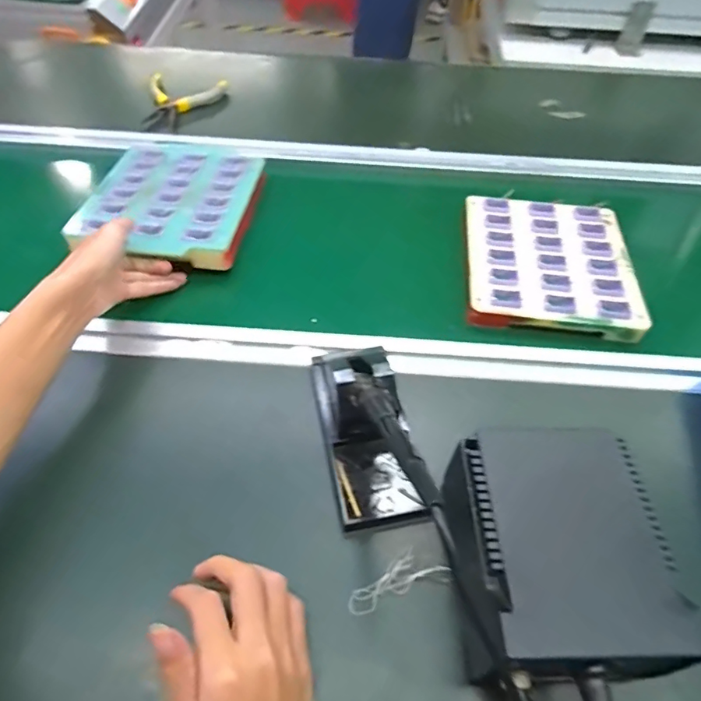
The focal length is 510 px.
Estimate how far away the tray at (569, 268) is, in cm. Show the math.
Opposite edges: (466, 315), (650, 317)
Real size ≈ 20.8 cm
Apparent size = √((650 - 466)² + (317 - 315)²) = 184 px
Depth = focal length × real size / apparent size = 510 × 20.8 / 184 = 57.7 cm
